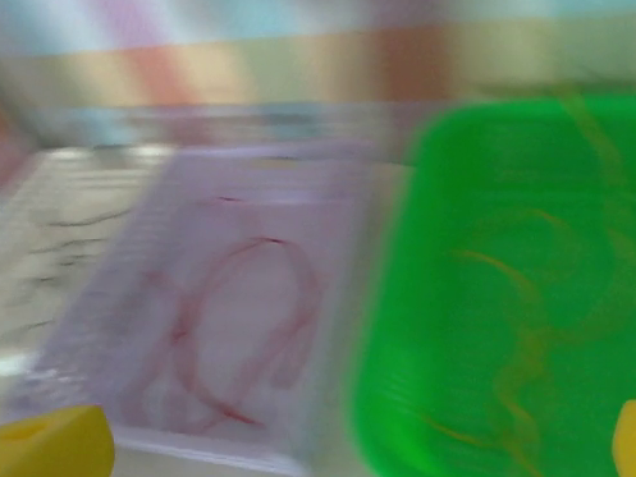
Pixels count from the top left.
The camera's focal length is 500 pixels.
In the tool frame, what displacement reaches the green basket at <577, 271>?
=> Right 20.0 cm, down 15.4 cm, forward 32.9 cm.
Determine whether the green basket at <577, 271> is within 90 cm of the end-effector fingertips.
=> Yes.
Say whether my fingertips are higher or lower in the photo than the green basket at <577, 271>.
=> Lower.
